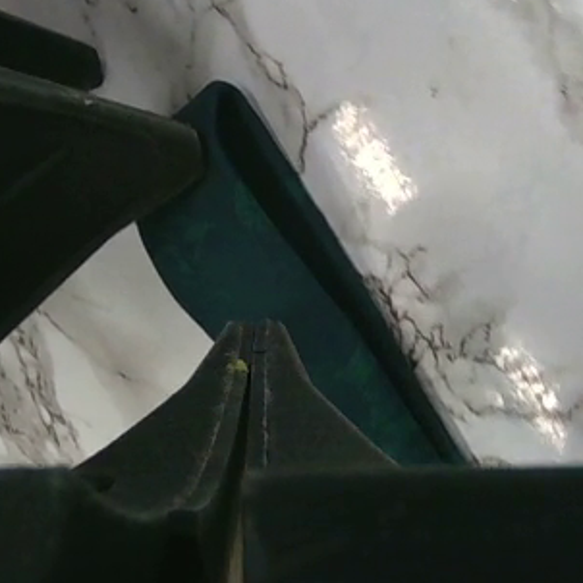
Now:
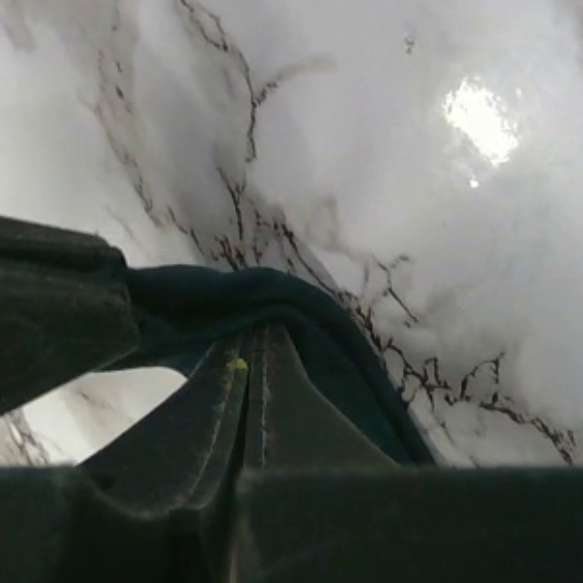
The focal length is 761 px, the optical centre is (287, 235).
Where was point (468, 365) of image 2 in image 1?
[466, 329]
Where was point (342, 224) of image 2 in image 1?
[372, 223]
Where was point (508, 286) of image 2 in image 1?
[499, 268]
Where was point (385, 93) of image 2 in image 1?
[413, 126]
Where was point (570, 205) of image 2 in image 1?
[546, 208]
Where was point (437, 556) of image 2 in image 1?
on the gripper
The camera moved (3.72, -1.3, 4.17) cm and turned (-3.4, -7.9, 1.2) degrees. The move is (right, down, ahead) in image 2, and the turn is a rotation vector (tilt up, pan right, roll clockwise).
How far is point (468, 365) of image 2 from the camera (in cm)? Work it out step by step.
Same point in image 1: (466, 329)
Lens distortion: small
With the camera's turn undone = (466, 329) rotated by (3.4, 7.9, -1.2) degrees = (581, 281)
Parallax in x = 581 − 468 = 113 px
Pixels from centre = 581 − 287 = 294 px
Depth = (focal length × move right − pixels from centre × move ahead) ÷ parallax = (761 × 3.72 − 294 × 4.17) ÷ 113 = (2830.92 − 1225.98) ÷ 113 = 1604.94 ÷ 113 = 14.2 cm
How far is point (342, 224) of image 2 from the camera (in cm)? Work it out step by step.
Same point in image 1: (372, 223)
Lens distortion: small
With the camera's turn undone = (372, 223) rotated by (3.4, 7.9, -1.2) degrees = (480, 174)
Parallax in x = 480 − 342 = 138 px
Pixels from centre = 480 − 287 = 193 px
Depth = (focal length × move right − pixels from centre × move ahead) ÷ parallax = (761 × 3.72 − 193 × 4.17) ÷ 138 = (2830.92 − 804.81) ÷ 138 = 2026.11 ÷ 138 = 14.7 cm
